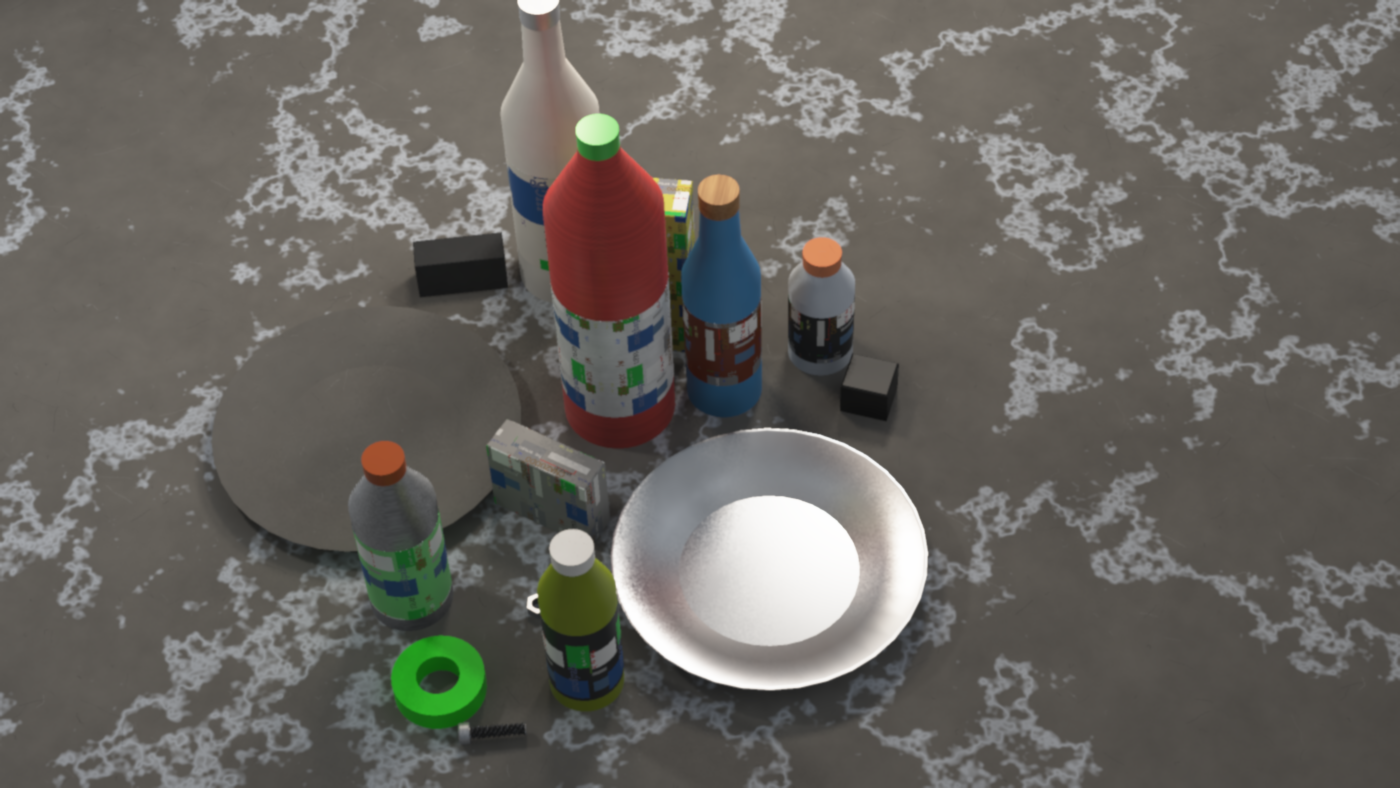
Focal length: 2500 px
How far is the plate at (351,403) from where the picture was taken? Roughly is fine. Approximately 2.0 m.
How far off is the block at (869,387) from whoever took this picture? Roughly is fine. Depth: 1.9 m.
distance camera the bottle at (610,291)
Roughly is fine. I'd say 1.8 m.
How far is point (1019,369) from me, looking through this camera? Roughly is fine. Its depth is about 2.0 m.
